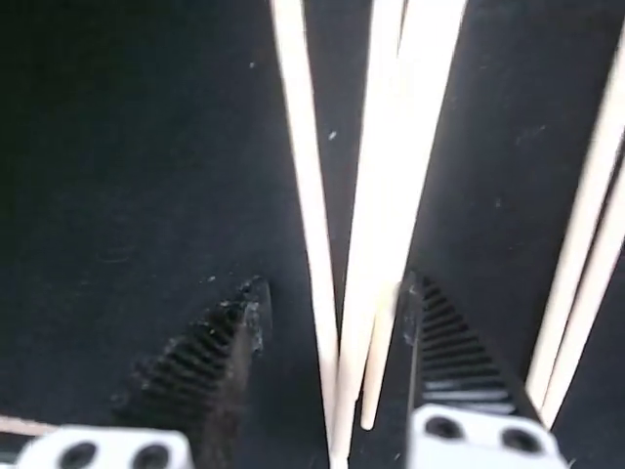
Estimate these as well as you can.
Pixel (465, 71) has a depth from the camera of ten centimetres.
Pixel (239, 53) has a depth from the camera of ten centimetres.
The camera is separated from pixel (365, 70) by ten centimetres.
